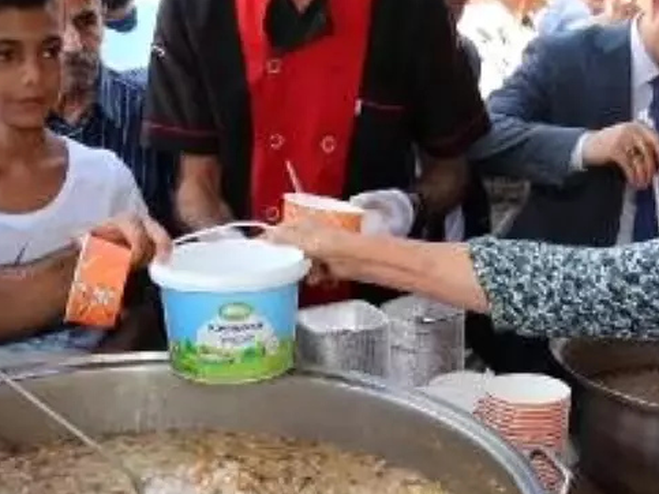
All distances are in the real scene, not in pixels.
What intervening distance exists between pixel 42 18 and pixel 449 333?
45.0 inches

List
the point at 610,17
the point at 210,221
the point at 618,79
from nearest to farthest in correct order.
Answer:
the point at 210,221 → the point at 618,79 → the point at 610,17

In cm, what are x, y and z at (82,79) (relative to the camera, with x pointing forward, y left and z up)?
(326, 68, 46)

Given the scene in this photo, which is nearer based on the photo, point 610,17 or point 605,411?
point 605,411

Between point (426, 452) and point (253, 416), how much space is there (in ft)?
1.05

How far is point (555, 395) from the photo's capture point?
192cm

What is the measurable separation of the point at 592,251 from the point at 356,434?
0.49 m

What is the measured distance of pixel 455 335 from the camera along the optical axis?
7.13 ft

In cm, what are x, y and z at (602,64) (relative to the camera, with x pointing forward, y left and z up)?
(327, -75, 50)

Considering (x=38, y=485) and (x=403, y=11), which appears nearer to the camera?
(x=38, y=485)

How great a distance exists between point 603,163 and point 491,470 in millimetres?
1533

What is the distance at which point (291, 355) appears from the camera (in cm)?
168

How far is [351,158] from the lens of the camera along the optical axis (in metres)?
2.87

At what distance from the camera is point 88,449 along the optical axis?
1.90 m

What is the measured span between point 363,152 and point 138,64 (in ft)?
5.02

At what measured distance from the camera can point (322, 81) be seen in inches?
111

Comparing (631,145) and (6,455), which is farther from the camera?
(631,145)

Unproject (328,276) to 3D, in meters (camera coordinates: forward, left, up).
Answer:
(2.12, 0.00, -0.05)

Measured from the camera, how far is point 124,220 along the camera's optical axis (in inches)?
73.8

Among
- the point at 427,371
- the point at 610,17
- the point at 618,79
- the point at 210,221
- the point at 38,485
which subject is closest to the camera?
the point at 38,485

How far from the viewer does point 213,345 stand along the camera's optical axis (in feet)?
5.23

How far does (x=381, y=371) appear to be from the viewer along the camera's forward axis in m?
2.06

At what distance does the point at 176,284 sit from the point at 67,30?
71.3 inches
